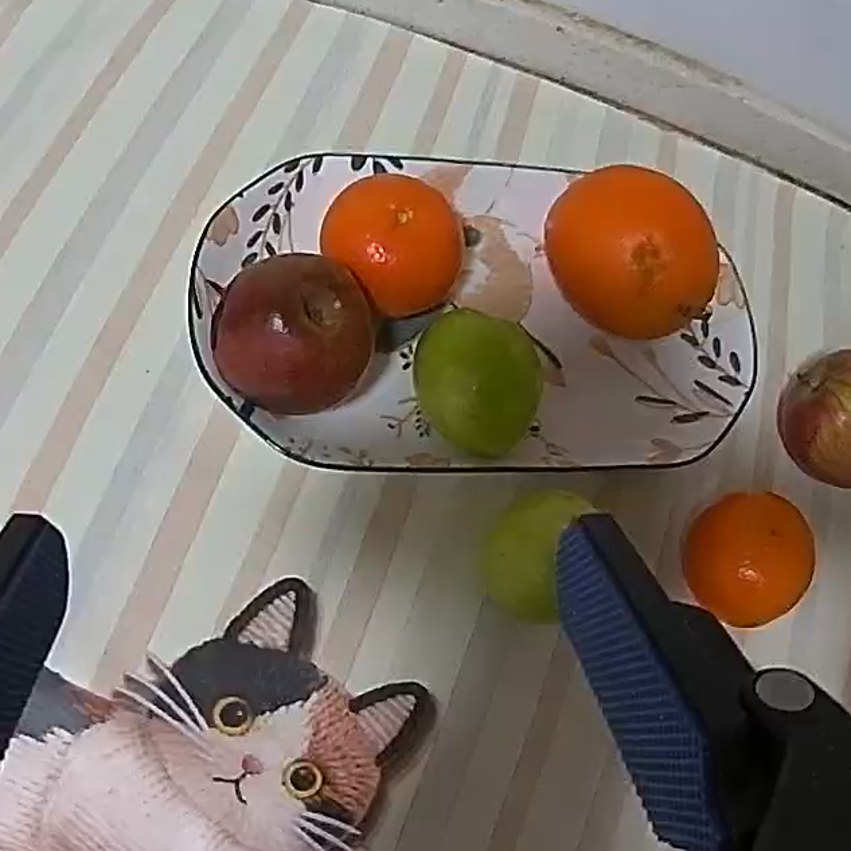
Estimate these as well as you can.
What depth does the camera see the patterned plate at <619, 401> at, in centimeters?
Looking through the camera, the patterned plate at <619, 401> is about 37.1 cm away.
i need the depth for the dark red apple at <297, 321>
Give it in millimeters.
Measured from the camera, the dark red apple at <297, 321> is 312 mm away.
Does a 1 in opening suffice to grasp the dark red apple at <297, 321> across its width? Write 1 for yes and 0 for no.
0
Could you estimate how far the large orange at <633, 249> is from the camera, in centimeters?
Measured from the camera, the large orange at <633, 249> is 33.3 cm away.
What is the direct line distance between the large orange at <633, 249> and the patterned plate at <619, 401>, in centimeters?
distance from the large orange at <633, 249> to the patterned plate at <619, 401> is roughly 8.0 cm
